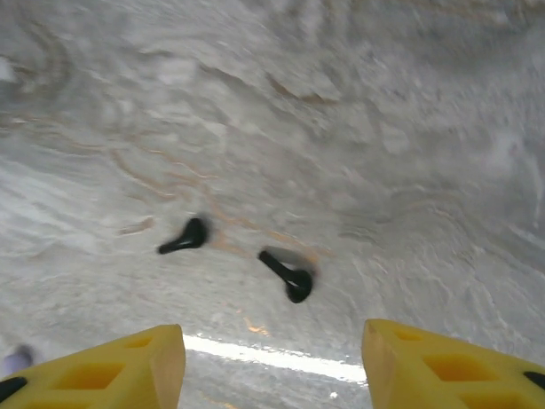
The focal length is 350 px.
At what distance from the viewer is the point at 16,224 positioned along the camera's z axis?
0.227m

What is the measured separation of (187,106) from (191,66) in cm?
2.2

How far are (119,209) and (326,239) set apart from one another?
124 mm

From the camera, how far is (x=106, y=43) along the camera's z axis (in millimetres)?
209

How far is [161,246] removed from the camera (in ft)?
0.631

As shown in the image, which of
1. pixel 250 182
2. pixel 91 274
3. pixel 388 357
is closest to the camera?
pixel 388 357

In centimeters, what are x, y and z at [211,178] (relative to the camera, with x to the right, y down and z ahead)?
(-3.3, -1.4, 19.0)

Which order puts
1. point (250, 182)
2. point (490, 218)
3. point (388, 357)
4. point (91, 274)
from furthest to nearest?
point (91, 274), point (250, 182), point (490, 218), point (388, 357)

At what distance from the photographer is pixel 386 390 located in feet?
0.251

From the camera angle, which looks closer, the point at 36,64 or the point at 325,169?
the point at 325,169

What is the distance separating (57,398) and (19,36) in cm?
25.7

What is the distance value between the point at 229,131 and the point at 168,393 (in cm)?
13.7

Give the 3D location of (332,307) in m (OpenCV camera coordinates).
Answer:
(0.030, 0.052, 0.174)

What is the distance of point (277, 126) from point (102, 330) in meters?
0.161

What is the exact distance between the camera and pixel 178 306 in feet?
0.642

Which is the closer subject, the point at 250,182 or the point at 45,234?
the point at 250,182

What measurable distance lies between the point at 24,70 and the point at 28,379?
0.767 ft

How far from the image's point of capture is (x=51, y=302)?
0.718 ft

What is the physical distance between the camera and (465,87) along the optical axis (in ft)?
0.520

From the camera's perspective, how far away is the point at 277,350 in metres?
0.181

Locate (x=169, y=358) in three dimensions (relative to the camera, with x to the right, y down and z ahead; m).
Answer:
(-0.024, 0.037, 0.081)

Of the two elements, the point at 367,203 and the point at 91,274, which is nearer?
the point at 367,203

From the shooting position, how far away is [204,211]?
192 millimetres
